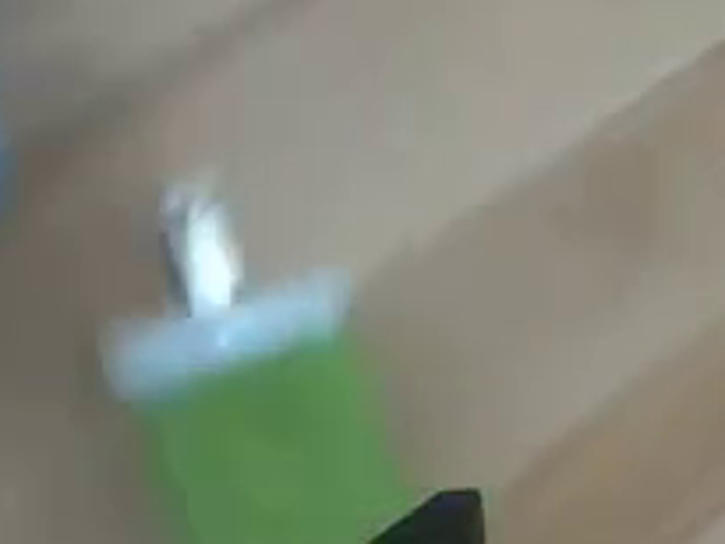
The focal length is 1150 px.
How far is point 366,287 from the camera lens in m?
0.19

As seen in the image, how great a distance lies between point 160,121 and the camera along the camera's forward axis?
18.5 centimetres

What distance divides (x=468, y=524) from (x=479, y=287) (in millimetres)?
104

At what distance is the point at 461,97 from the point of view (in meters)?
0.20

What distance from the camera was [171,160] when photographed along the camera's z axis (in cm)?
18.6

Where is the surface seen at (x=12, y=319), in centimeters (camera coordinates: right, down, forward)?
(-5.0, 0.7, 18.2)

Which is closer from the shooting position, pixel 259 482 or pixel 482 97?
pixel 259 482

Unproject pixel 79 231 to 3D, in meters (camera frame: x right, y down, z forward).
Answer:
(-0.041, -0.006, 0.183)

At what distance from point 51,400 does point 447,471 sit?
6.4 centimetres

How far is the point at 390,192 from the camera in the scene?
0.19m

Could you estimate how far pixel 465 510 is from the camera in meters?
0.10

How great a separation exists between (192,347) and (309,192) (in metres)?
0.04

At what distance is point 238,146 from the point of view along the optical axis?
0.19m

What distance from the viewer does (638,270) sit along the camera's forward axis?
0.20 meters

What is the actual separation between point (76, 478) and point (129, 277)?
0.03 metres

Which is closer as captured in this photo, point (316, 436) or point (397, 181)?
point (316, 436)

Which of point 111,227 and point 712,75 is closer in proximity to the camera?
point 111,227

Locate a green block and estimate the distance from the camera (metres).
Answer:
(259, 422), 0.161 metres
